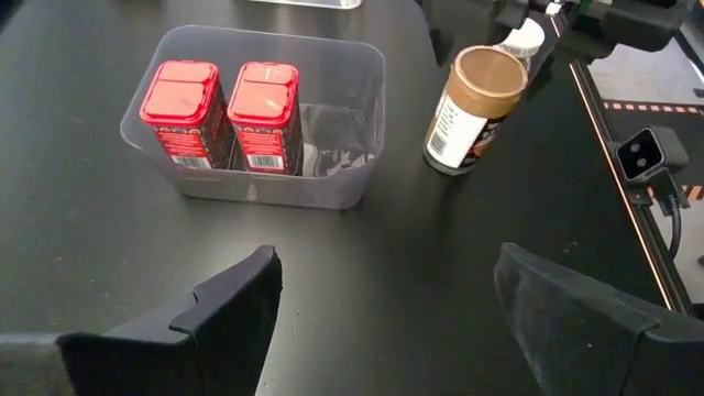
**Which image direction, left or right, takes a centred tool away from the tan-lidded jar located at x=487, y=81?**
left

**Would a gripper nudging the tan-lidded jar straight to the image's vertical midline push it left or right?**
left

